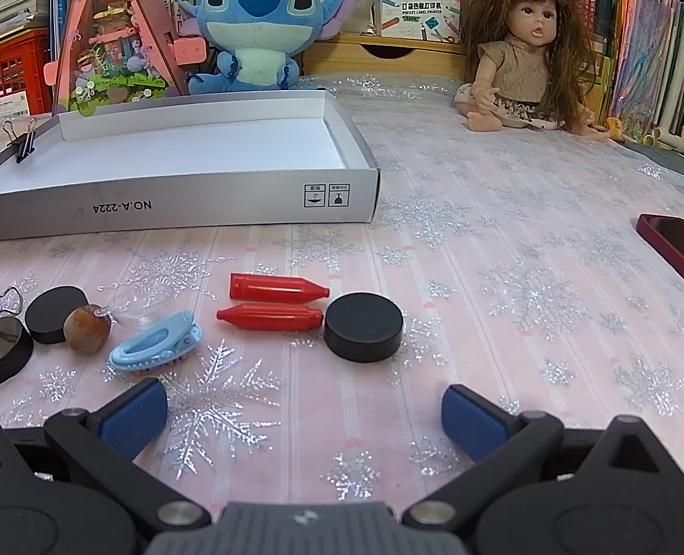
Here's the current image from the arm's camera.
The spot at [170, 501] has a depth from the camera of 5.7 cm.
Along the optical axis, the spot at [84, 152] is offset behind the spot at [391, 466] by 22.2 cm.
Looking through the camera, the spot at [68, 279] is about 20.0 cm away.
